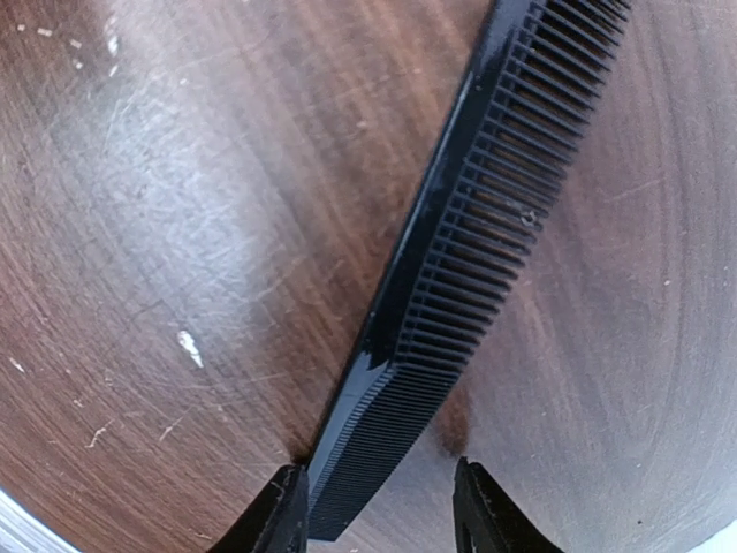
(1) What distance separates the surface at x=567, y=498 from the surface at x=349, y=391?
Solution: about 3.9 inches
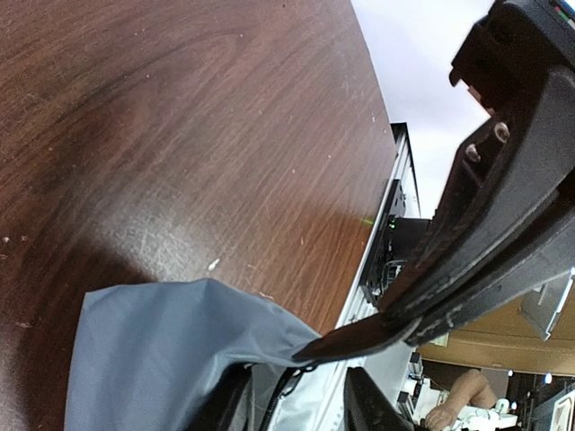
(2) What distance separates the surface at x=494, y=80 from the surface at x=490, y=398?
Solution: about 44.4 inches
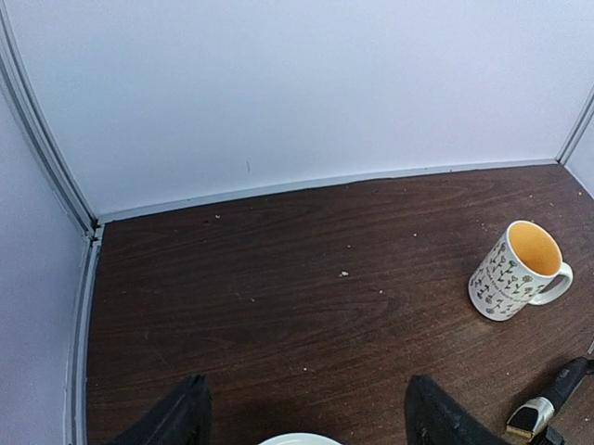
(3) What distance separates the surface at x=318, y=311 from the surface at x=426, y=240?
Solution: about 8.2 inches
